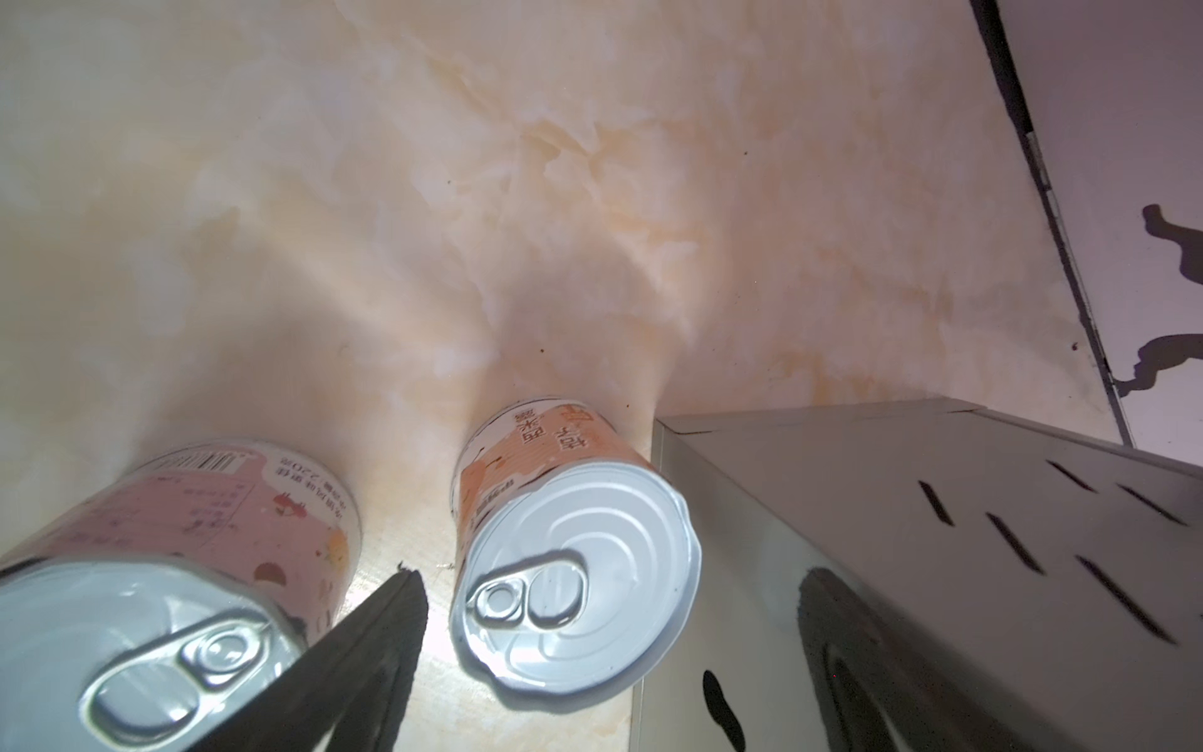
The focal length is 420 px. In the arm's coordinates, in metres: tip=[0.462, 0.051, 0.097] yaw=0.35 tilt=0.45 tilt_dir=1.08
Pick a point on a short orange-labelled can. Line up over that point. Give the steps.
Short orange-labelled can: at (572, 573)
Spot straight below the gripper: (569, 529)
Error right in the picture ≈ 0.001 m
Error up in the picture ≈ -0.014 m
Picture right, in the arm's axes = (cos(yaw), sin(yaw)) = (cos(0.35), sin(0.35)) = (0.939, 0.343)
Picture up, in the arm's axes = (-sin(yaw), cos(yaw)) = (-0.343, 0.939)
Move = error right × picture right + error up × picture up = 0.001 × (0.939, 0.343) + (-0.014) × (-0.343, 0.939) = (0.006, -0.013) m
Goal = tip + move = (0.462, 0.051) + (0.006, -0.013) = (0.468, 0.038) m
Distance to move = √(0.006² + (-0.013)²) = 0.014 m
Already lined up (within 0.02 m)? 0.014 < 0.02, so yes
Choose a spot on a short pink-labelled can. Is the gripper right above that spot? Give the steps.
Short pink-labelled can: at (195, 521)
Spot straight below the gripper: (569, 529)
Error right in the picture ≈ -0.088 m
Error up in the picture ≈ 0.013 m
Picture right, in the arm's axes = (cos(yaw), sin(yaw)) = (cos(0.35), sin(0.35)) = (0.939, 0.343)
Picture up, in the arm's axes = (-sin(yaw), cos(yaw)) = (-0.343, 0.939)
Move = error right × picture right + error up × picture up = -0.088 × (0.939, 0.343) + 0.013 × (-0.343, 0.939) = (-0.087, -0.018) m
Goal = tip + move = (0.462, 0.051) + (-0.087, -0.018) = (0.375, 0.033) m
Distance to move = √((-0.087)² + (-0.018)²) = 0.089 m
Lined up (within 0.02 m)? 0.089 ≥ 0.02, so no
